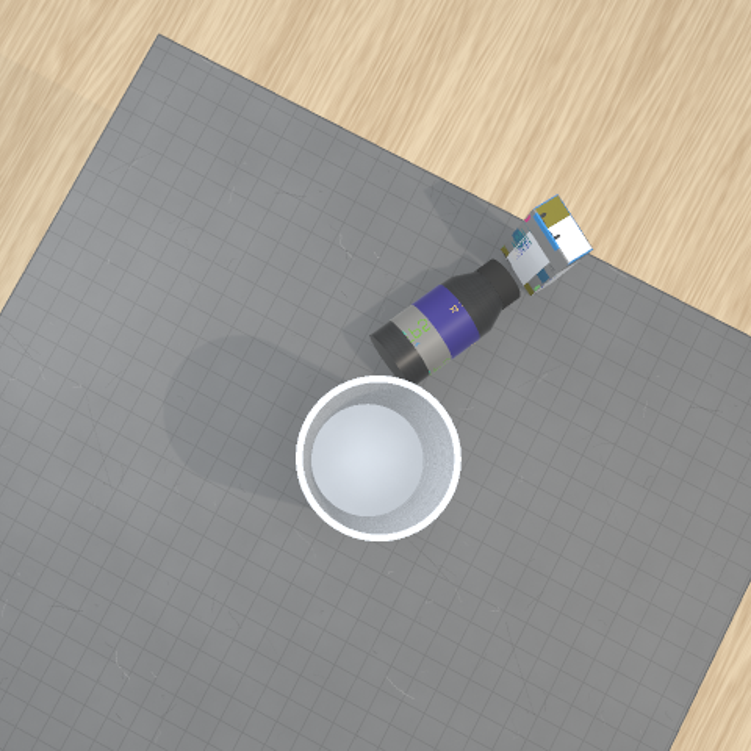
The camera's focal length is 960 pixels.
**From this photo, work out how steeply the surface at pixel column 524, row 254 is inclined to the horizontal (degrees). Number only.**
90

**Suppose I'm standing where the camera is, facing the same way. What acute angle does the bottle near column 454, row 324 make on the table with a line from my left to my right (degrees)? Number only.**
36

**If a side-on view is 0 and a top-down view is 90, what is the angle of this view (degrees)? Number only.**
84

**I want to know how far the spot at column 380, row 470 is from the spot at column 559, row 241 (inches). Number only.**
7.1

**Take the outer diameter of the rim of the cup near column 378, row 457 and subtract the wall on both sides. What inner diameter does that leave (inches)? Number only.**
3.0

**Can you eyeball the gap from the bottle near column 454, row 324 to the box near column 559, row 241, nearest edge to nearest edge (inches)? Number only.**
0.5

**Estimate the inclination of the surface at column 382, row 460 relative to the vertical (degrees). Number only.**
90

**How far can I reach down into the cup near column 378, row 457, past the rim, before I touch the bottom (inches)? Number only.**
4.9

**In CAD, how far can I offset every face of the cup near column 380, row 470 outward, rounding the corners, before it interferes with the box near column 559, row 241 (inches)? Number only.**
4.3

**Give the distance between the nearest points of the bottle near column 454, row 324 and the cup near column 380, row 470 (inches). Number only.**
0.4

